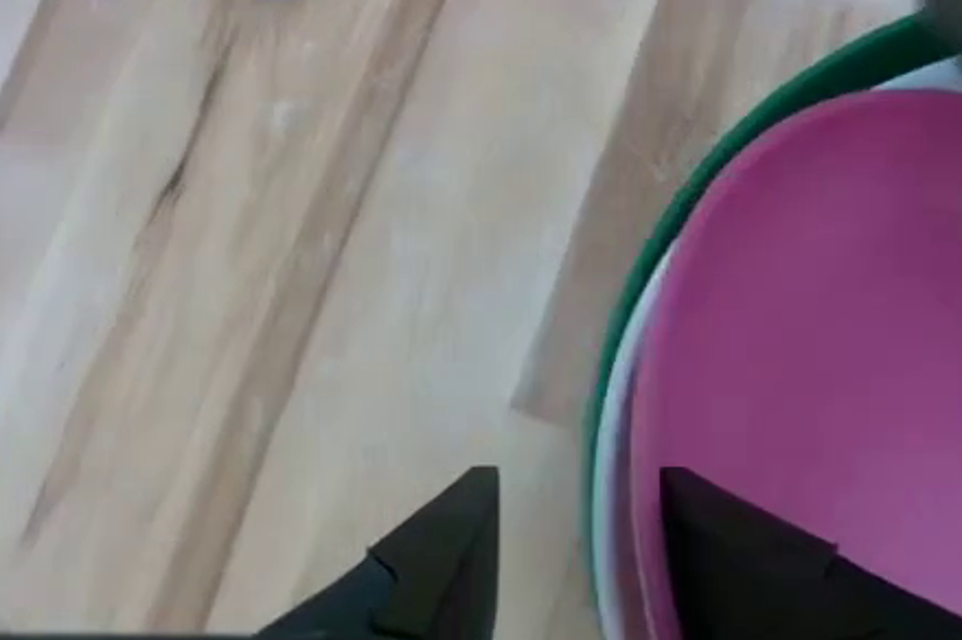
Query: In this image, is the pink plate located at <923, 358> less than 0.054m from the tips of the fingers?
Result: no
